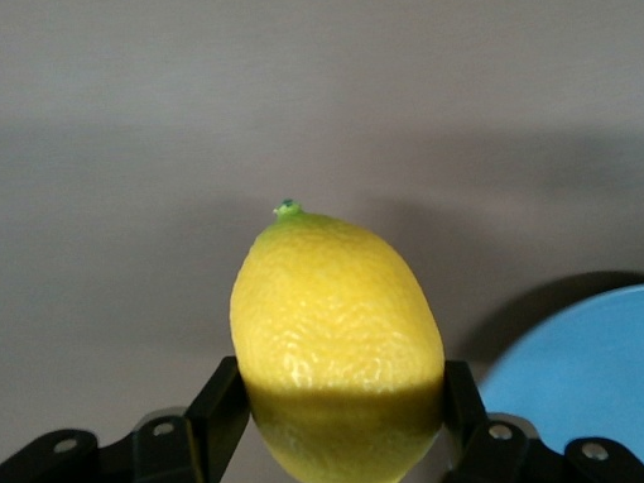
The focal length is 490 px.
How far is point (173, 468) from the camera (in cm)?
9.3
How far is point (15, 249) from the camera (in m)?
0.253
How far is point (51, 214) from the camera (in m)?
0.249
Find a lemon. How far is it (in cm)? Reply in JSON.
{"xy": [337, 340], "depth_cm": 11.7}
